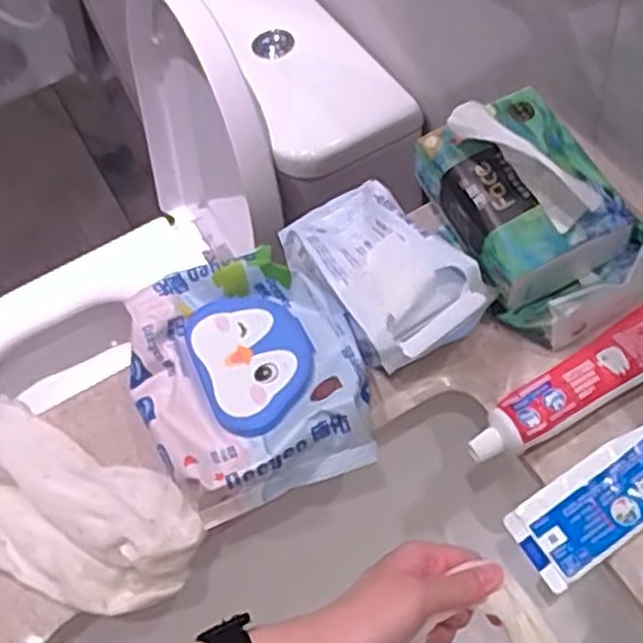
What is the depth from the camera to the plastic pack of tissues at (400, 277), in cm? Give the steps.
Edge pixels: (328, 202), (449, 343)
Physical size parallel to the image plane ≈ 13.0 cm
Size in pixels = √((449 - 328)² + (343 - 202)²) = 186 px
Focal length ≈ 780 px
Depth = focal length · physical size / size in pixels = 780 · 13.0 / 186 = 54.5 cm
